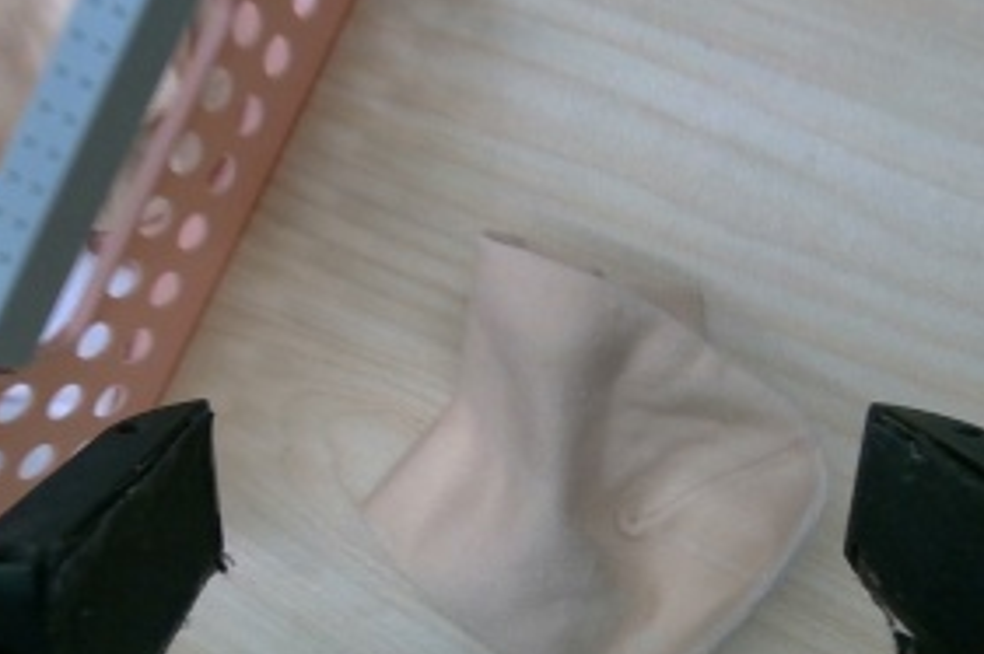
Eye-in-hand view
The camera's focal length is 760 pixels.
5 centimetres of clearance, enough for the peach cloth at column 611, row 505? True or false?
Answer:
False
